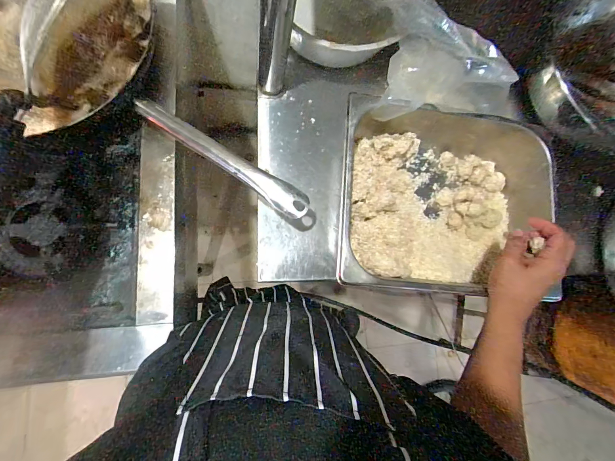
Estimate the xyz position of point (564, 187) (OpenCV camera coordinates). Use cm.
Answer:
(55.3, -9.2, 68.0)

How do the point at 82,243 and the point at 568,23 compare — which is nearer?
the point at 82,243

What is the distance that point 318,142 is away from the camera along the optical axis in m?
0.518

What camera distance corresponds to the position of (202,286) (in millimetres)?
472

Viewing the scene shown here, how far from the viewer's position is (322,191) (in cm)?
50.9

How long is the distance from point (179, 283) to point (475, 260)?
0.465m

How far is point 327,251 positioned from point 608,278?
1.623ft

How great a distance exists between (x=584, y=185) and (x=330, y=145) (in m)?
0.520

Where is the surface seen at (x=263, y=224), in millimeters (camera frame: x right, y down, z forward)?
(-68, -9, 485)

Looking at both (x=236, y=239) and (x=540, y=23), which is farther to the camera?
(x=540, y=23)

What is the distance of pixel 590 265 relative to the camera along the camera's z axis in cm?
59.1

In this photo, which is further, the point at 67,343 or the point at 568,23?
the point at 568,23

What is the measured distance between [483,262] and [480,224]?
63mm

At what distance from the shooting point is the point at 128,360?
0.450 m

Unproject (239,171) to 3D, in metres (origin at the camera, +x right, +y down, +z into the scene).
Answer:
(-0.086, -0.075, 0.404)

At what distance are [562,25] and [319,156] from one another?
22.56 inches

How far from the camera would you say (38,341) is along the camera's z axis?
1.428 ft

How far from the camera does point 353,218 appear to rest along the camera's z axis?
1.568ft

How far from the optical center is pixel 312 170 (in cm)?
50.7

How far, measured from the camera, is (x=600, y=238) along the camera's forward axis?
0.556 m

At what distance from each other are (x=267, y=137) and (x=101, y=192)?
26.2 centimetres
